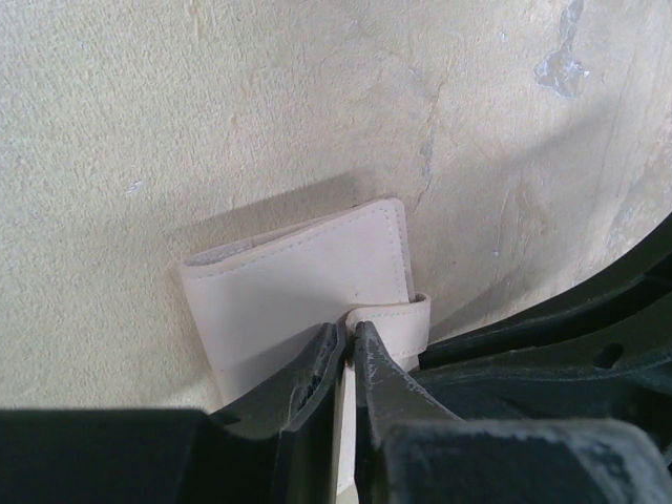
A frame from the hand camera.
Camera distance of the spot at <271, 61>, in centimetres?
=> Somewhere near 13.7 centimetres.
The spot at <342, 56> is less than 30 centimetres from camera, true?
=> yep
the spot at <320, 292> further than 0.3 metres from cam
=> nope
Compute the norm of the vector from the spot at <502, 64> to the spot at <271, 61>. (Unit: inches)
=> Just about 3.9 inches.
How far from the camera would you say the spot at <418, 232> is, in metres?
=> 0.180 metres from the camera.
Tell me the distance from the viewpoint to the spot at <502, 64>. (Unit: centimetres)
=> I'd estimate 17.8 centimetres.
